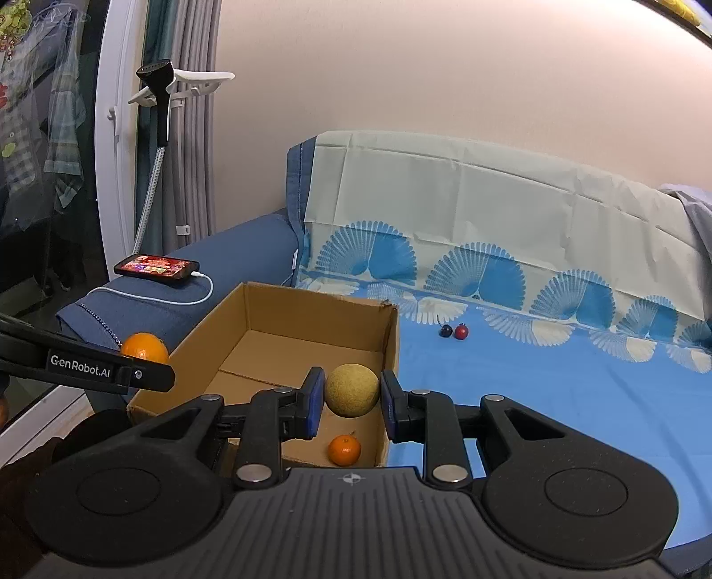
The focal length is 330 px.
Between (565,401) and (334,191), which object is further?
(334,191)

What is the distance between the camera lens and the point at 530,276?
0.792 m

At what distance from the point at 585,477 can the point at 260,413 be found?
8.0 cm

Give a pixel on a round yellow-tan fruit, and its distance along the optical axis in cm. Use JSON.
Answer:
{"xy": [351, 390], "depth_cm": 13.1}

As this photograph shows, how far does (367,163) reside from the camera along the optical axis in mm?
839

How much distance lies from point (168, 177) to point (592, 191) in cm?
123.7

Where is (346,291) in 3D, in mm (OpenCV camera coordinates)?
(-15, -19, 887)

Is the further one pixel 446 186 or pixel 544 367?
pixel 446 186

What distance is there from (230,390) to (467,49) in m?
1.094

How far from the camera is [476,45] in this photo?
2.468 ft

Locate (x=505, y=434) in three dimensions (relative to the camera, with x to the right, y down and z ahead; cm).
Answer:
(3.7, 3.3, 6.9)

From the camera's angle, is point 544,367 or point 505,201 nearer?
point 544,367

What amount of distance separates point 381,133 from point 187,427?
2.935ft

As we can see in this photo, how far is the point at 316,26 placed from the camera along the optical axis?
84.8cm

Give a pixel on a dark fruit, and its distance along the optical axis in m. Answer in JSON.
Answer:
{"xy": [446, 330], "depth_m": 0.713}

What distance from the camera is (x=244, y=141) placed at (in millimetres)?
1080

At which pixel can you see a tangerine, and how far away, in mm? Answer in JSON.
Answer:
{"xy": [344, 450], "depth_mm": 369}

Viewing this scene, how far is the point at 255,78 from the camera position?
3.190 ft

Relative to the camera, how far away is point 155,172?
2.570 feet

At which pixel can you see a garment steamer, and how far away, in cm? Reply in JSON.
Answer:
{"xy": [155, 89], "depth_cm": 67.4}

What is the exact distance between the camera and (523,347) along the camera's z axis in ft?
2.238
